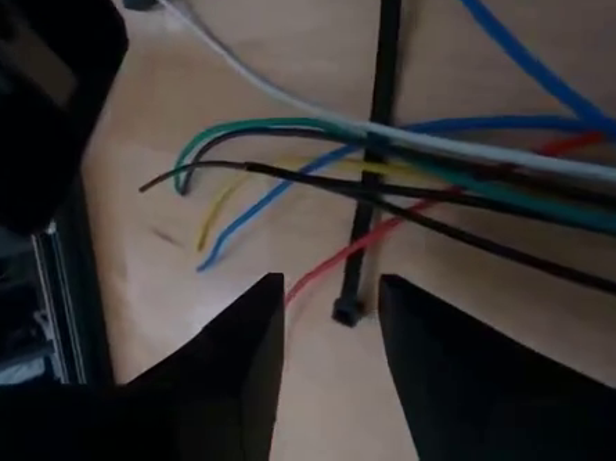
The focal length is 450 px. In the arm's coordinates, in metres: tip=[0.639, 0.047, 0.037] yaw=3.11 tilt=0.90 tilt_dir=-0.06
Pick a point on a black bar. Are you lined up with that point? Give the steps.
Black bar: at (346, 306)
Going straight down, the gripper lands at: (395, 270)
Error right in the image ≈ -0.014 m
Error up in the image ≈ -0.016 m
Image right, in the arm's axes = (cos(yaw), sin(yaw)) = (cos(3.11), sin(3.11)) = (-1.000, 0.032)
Image up, in the arm's axes = (-sin(yaw), cos(yaw)) = (-0.032, -1.000)
Move = error right × image right + error up × image up = -0.014 × (-1.000, 0.032) + (-0.016) × (-0.032, -1.000) = (0.015, 0.016) m
New position = tip + move = (0.639, 0.047) + (0.015, 0.016) = (0.654, 0.063) m
Distance to move = √(0.015² + 0.016²) = 0.022 m
Lined up (within 0.02 m)? 0.022 ≥ 0.02, so no
